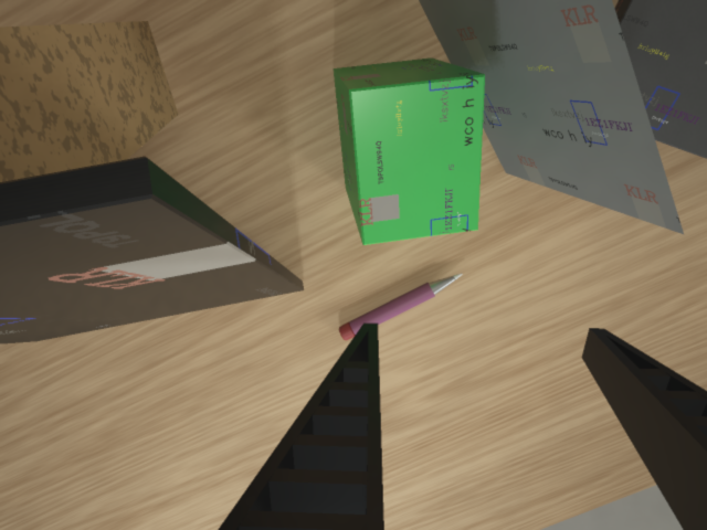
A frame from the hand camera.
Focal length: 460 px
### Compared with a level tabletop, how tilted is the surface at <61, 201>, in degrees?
36 deg.

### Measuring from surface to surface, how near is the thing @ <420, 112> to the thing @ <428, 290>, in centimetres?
6.8cm.

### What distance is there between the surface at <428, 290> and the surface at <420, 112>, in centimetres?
14.5cm.

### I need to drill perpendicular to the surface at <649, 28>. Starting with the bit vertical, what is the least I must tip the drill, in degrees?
23 deg.

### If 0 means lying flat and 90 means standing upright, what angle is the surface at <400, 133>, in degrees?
0 deg.

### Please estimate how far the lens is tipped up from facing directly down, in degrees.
29 deg.

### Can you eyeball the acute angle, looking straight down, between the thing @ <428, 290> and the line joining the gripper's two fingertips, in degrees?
28 deg.

